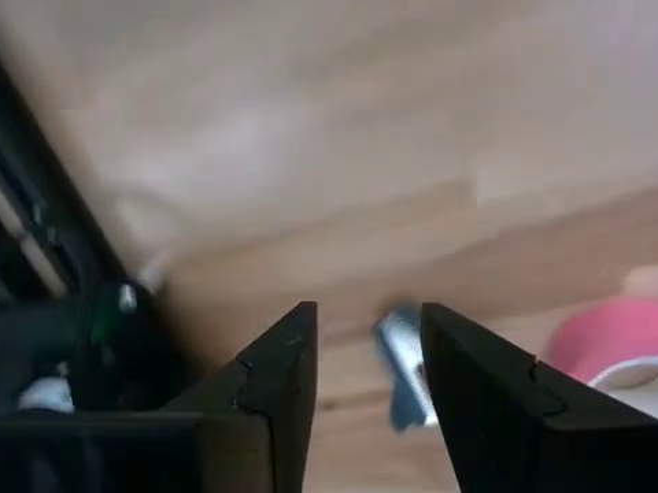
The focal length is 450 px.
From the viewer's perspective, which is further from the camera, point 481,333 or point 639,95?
point 639,95

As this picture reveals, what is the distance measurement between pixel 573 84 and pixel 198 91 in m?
0.137

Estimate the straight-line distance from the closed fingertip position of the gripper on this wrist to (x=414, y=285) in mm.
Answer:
94

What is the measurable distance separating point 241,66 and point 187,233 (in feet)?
0.266

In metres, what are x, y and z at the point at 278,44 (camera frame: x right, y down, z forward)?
(-0.018, -0.074, 0.162)

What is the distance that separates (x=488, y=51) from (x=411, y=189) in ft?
0.183

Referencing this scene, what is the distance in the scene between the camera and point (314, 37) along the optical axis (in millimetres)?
158

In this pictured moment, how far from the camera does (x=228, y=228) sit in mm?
202

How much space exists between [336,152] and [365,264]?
52mm

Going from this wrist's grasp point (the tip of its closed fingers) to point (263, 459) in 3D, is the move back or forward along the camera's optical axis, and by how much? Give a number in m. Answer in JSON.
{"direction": "back", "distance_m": 0.055}

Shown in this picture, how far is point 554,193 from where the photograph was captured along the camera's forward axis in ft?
0.553

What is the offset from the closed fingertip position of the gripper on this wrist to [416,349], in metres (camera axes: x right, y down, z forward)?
(0.029, 0.026, 0.087)

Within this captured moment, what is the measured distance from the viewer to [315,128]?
0.174 m

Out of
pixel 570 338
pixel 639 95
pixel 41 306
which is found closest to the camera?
pixel 639 95

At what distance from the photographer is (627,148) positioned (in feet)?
0.513

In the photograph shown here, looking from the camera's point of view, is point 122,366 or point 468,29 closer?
point 468,29

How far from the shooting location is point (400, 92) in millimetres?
162

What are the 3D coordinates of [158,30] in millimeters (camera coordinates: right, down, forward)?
(-65, -82, 167)

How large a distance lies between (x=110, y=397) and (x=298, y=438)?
16.5 cm

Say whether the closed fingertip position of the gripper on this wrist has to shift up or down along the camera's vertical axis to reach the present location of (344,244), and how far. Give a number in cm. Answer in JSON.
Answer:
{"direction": "up", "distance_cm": 2.1}

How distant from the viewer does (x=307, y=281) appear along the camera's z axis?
8.19 inches

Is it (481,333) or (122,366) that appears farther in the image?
(122,366)

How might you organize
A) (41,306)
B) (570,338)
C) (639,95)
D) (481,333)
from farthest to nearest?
1. (41,306)
2. (570,338)
3. (639,95)
4. (481,333)

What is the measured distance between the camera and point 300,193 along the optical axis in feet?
0.616

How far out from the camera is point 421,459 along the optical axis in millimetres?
252

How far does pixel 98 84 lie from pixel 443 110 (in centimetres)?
13.9

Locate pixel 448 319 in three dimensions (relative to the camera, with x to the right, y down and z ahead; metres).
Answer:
(0.025, 0.015, 0.093)
